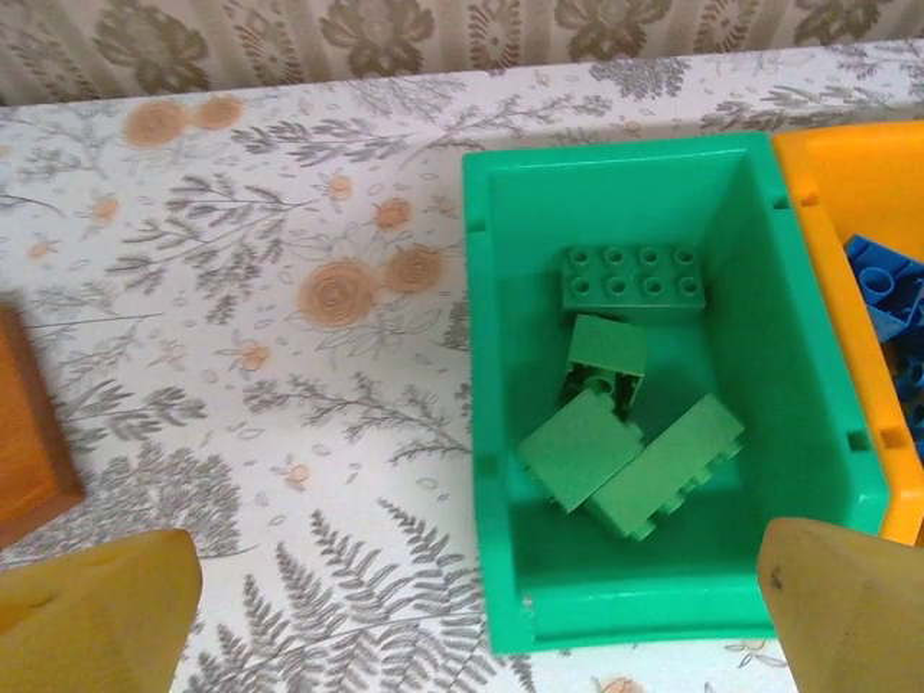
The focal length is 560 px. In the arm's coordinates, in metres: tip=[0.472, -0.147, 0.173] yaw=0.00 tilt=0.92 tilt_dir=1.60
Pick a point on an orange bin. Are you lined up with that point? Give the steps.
Orange bin: pixel (852, 166)
Spot straight below the gripper: (489, 589)
Gap right in the picture ≈ 0.150 m
Gap up in the picture ≈ 0.153 m
Picture right, in the arm's axes = (cos(yaw), sin(yaw)) = (cos(0.00), sin(0.00)) = (1.000, 0.000)
Picture up, in the arm's axes = (-sin(yaw), cos(yaw)) = (0.000, 1.000)
Move = gap right · picture right + gap up · picture up = 0.150 · (1.000, 0.000) + 0.153 · (0.000, 1.000) = (0.150, 0.153) m
Target = tip + move = (0.472, -0.147) + (0.150, 0.153) = (0.622, 0.006) m
Length of the move = √(0.150² + 0.153²) = 0.214 m
Lined up (within 0.02 m)? 0.214 ≥ 0.02, so no
